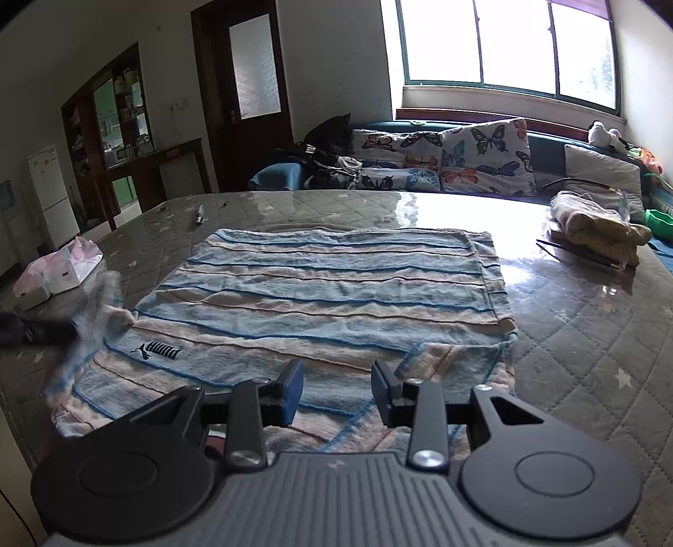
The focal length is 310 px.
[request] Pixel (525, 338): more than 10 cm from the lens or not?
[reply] yes
